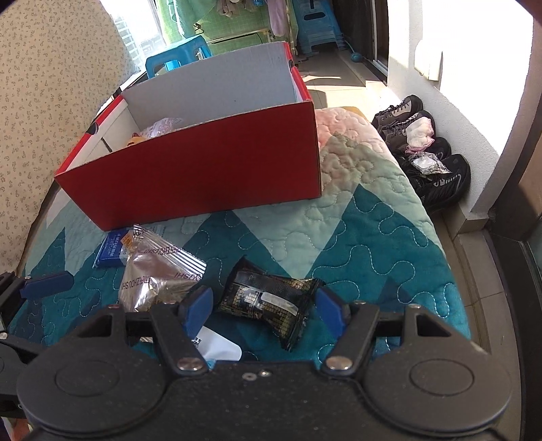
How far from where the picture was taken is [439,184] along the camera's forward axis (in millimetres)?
500

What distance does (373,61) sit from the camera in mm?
1229

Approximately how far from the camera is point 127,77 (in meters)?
1.017

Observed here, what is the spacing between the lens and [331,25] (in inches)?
55.10

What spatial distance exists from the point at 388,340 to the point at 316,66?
5.850ft

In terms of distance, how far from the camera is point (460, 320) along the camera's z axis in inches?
5.83

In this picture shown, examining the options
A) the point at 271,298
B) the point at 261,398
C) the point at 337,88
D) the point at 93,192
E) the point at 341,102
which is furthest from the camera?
the point at 337,88

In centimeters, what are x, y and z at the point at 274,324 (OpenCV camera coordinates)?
(0.5, 6.1, 16.0)

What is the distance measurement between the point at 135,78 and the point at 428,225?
1.859 m

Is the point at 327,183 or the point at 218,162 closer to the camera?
the point at 218,162

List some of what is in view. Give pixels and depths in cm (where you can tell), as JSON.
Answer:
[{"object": "black packet", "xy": [267, 299], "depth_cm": 16.6}, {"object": "white packet", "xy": [216, 346], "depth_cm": 16.7}, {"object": "quilt", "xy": [366, 217], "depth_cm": 22.3}, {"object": "crinkled clear wrapper", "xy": [162, 124]}]

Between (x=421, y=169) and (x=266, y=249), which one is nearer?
(x=266, y=249)

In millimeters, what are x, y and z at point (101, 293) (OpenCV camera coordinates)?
(-183, 68, 232)

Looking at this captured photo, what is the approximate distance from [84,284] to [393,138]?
81.6 centimetres

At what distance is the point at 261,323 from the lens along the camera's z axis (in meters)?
0.185

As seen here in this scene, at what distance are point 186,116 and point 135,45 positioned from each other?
74.56 inches

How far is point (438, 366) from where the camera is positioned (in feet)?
0.154

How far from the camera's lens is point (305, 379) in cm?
5.1
